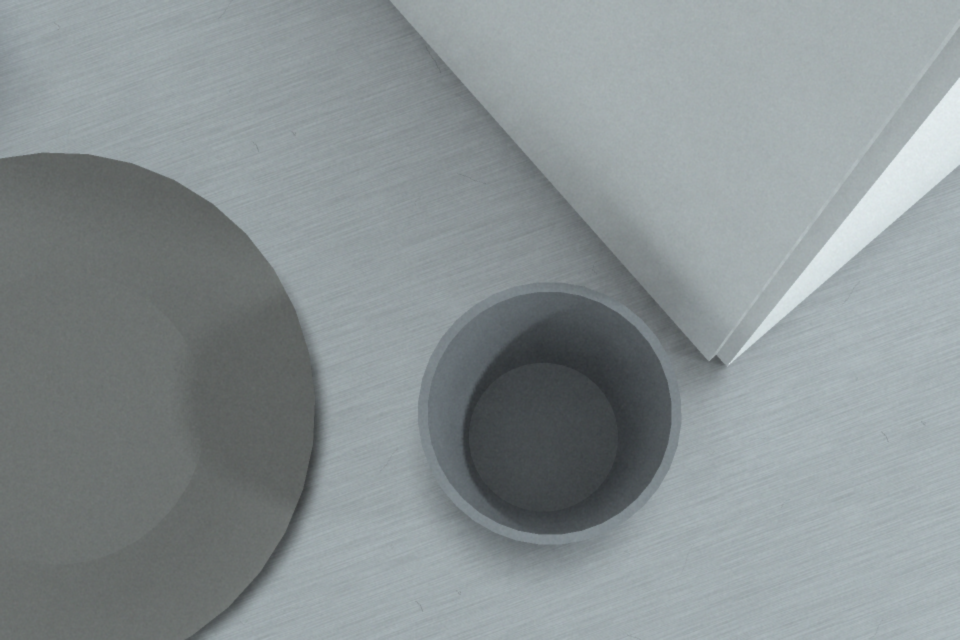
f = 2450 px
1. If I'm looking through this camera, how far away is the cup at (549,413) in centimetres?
83.6 cm
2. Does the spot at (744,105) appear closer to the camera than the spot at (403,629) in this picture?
Yes
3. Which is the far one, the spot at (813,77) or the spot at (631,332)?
The spot at (631,332)
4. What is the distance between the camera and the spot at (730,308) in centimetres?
74.0 cm
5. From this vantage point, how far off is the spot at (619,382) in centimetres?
81.1 cm
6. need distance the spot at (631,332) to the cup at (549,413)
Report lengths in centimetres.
8.0 cm
